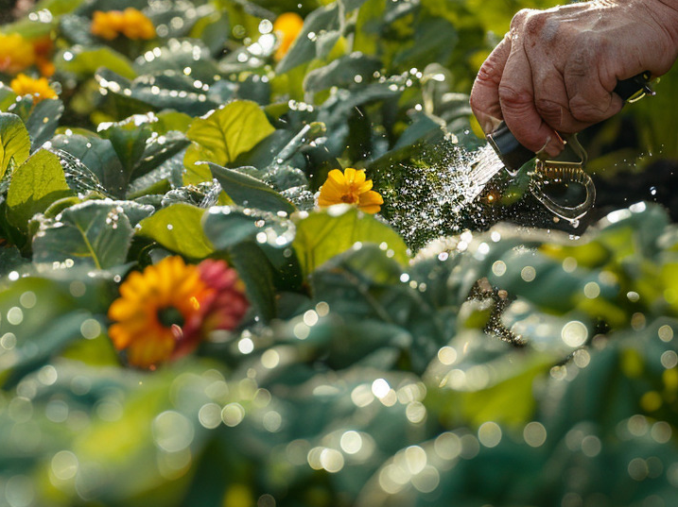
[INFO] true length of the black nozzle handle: 4.1 in
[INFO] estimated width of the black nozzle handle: 1.1 in
